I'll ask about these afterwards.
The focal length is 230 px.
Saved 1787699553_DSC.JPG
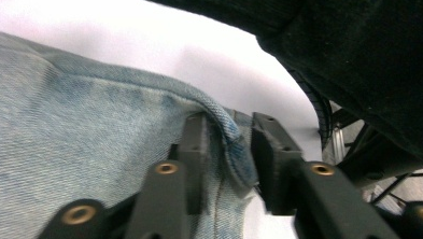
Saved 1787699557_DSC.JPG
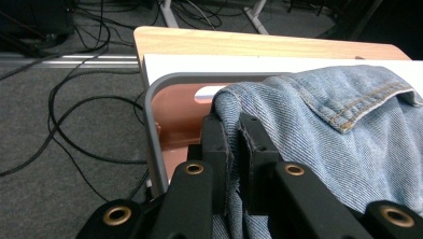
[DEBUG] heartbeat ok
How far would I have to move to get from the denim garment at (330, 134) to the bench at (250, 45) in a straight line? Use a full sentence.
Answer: The vector from the denim garment at (330, 134) to the bench at (250, 45) has a length of 38.8 centimeters.
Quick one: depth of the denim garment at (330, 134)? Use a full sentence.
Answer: The range from the camera to the denim garment at (330, 134) is 11.9 centimeters.
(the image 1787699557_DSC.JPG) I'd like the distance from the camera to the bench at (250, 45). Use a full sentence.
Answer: The bench at (250, 45) has a depth from the camera of 47.4 centimeters.
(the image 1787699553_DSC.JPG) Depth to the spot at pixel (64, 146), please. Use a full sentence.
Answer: The spot at pixel (64, 146) lies at roughly 9.3 centimeters from the camera.
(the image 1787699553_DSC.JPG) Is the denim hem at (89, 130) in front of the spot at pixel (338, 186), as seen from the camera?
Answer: No.
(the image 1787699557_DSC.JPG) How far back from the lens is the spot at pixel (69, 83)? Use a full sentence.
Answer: The estimated depth of the spot at pixel (69, 83) from the camera is 105.8 centimeters.
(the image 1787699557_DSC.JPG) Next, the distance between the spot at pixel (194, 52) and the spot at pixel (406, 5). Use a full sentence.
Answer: The real-world distance between the spot at pixel (194, 52) and the spot at pixel (406, 5) is approximately 148.8 centimeters.
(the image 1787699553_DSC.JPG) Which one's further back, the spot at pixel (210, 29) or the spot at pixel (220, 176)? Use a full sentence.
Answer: When the spot at pixel (210, 29) and the spot at pixel (220, 176) are compared by camera distance, the farther is the spot at pixel (210, 29).
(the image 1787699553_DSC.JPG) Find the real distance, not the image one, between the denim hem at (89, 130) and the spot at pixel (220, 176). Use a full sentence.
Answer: Between the denim hem at (89, 130) and the spot at pixel (220, 176), the distance is 6.2 centimeters.
